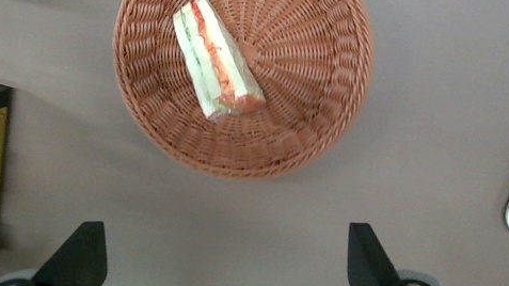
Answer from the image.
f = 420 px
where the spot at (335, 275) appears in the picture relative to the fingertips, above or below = below
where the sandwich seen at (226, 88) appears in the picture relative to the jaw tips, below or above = above
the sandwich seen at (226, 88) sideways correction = 0.020 m left
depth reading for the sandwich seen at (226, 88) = 0.409 m
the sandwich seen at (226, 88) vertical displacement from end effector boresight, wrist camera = 0.019 m up
